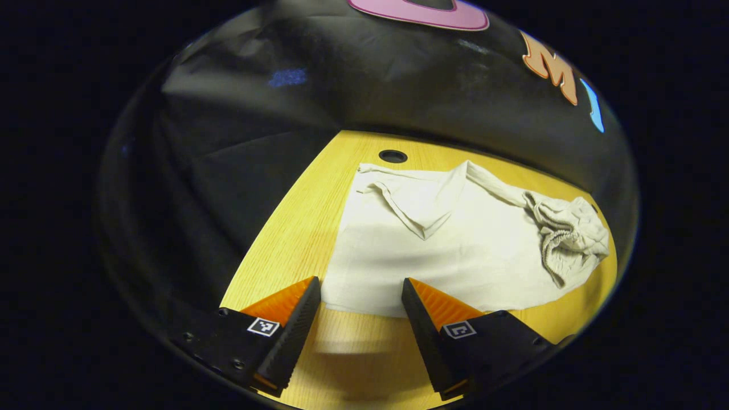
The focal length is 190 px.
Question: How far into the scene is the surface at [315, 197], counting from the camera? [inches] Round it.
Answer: 9 in or so.

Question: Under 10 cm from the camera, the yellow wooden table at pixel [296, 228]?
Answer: No.

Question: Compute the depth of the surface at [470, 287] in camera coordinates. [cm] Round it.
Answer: It's 14 cm away.

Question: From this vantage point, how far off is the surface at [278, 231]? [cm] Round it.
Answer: 19 cm.

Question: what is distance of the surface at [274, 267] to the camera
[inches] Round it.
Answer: It's about 6 in away.

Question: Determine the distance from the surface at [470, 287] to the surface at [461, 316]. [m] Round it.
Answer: They're about 0.07 m apart.

